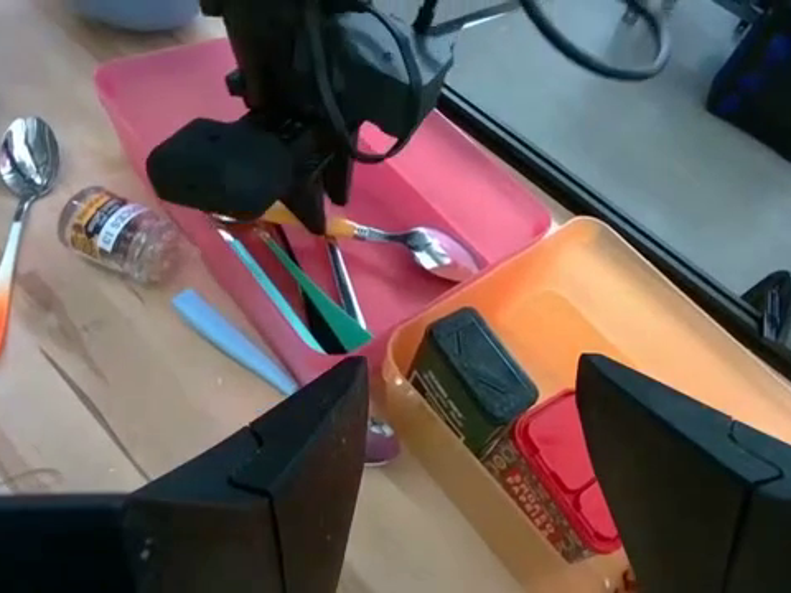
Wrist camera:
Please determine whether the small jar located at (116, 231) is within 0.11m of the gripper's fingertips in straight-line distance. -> no
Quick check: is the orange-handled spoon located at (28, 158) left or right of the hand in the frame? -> left
